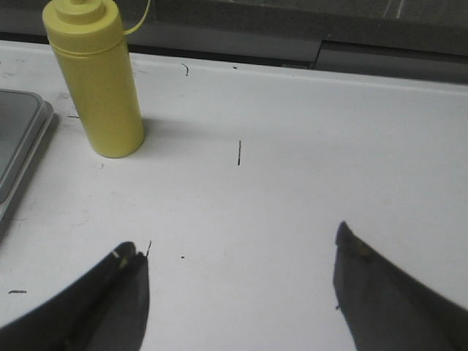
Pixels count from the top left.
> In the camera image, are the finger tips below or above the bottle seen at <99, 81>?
below
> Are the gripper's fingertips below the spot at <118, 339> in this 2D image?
no
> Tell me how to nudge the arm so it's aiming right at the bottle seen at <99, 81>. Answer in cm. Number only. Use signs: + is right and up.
(-12.1, 3.0)
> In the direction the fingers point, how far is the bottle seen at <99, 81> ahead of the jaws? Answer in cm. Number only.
22.5
